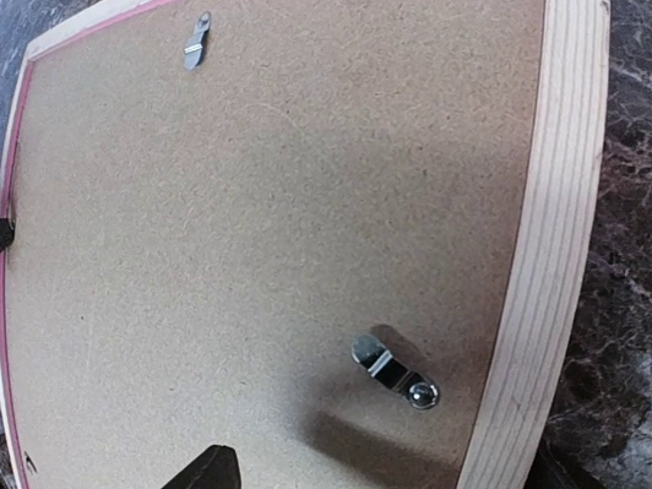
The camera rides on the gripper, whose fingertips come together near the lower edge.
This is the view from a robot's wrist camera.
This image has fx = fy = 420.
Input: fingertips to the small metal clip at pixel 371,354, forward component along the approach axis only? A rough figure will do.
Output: 1 inch
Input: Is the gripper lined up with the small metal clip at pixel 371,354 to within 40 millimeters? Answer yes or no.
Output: yes
